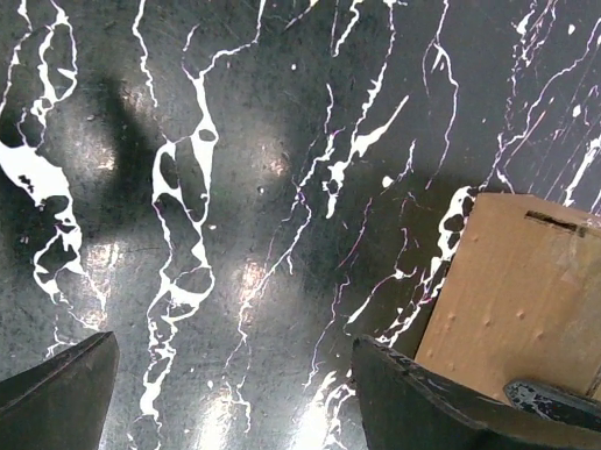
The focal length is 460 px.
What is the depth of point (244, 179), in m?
0.189
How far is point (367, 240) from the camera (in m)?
0.232
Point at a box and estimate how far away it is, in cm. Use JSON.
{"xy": [522, 307], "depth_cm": 22.8}
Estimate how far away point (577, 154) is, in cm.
27.5
